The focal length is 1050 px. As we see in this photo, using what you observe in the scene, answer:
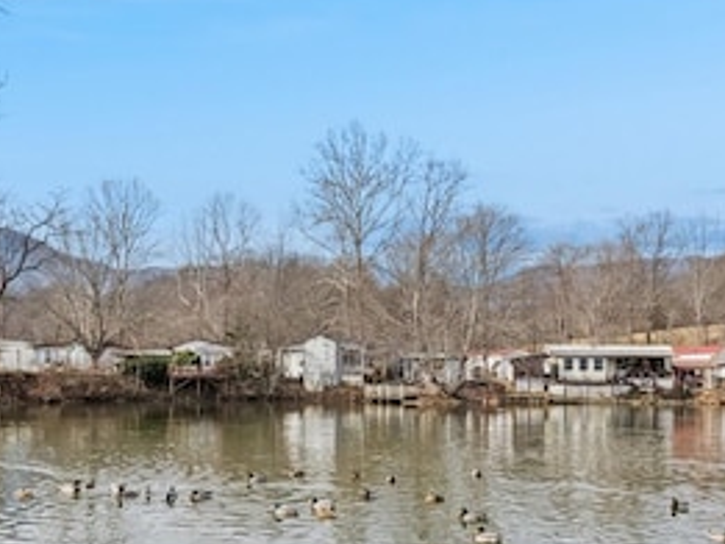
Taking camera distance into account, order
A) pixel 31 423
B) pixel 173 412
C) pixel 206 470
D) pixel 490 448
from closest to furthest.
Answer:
pixel 206 470 → pixel 490 448 → pixel 31 423 → pixel 173 412

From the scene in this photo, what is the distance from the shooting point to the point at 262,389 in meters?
64.9

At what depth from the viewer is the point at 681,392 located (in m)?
70.9

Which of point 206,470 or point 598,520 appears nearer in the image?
point 598,520

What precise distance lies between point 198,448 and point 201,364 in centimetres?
3774

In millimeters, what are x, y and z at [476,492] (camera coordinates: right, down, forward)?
(2355, 4592, 21363)

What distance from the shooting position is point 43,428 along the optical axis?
37.7 metres

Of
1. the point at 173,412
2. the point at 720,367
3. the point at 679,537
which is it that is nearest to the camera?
the point at 679,537

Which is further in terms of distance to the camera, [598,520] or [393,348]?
[393,348]

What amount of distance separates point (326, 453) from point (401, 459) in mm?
2489

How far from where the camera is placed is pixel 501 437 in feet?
127

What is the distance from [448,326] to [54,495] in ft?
171

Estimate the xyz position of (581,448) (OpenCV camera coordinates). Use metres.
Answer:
(7.03, 5.70, 33.25)

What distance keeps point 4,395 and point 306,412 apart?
1556 cm

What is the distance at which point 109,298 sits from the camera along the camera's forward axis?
7872 centimetres

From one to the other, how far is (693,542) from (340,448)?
17.8m

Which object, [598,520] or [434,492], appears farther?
[434,492]

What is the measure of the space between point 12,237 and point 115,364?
34.0 ft

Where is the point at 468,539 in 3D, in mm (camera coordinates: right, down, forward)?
(1571, 4006, 15315)

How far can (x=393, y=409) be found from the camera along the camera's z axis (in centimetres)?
6033

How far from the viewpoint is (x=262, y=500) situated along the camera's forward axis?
19.5 m

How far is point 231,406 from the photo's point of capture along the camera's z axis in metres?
58.7

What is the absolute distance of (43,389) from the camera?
176ft
